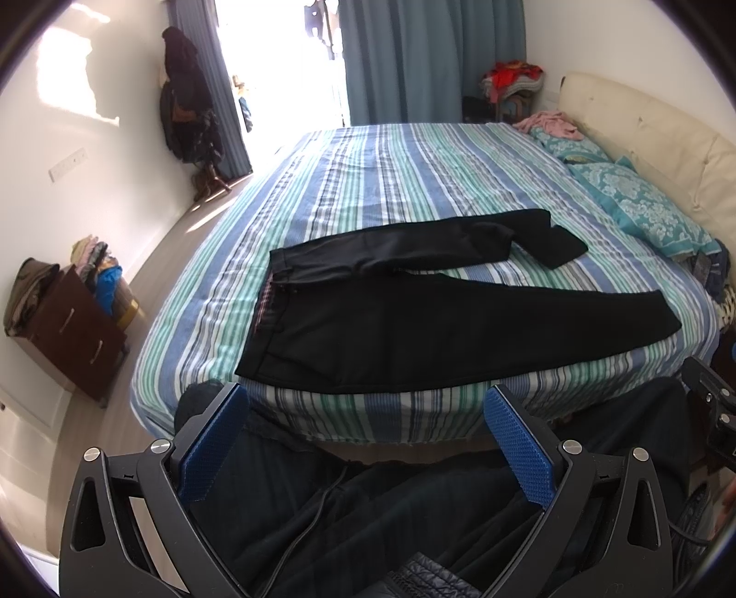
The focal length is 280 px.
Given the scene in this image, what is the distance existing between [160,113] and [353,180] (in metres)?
2.147

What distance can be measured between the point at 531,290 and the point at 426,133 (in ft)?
4.379

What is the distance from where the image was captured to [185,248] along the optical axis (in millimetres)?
1706

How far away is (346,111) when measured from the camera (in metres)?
2.200

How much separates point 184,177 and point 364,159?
6.682 feet

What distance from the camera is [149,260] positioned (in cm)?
169.9

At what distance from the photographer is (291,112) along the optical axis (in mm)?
2716

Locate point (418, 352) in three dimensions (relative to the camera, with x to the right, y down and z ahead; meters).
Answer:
(0.082, 0.070, 0.418)

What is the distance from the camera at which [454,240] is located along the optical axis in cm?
62.0

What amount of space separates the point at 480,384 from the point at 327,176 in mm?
915

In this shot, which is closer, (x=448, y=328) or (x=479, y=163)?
(x=448, y=328)

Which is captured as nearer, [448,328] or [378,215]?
[448,328]

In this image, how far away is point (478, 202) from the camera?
0.776m

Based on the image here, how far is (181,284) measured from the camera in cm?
63.4

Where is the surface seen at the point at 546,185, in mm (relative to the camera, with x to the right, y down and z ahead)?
(711, -469, 872)

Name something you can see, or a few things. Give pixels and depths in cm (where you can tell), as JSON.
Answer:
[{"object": "black long pants", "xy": [414, 331], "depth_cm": 44.4}, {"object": "dark wooden drawer chest", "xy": [73, 331]}]

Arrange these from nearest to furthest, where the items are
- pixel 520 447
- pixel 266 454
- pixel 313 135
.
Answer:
pixel 520 447 → pixel 266 454 → pixel 313 135

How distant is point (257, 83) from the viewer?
2.419 m
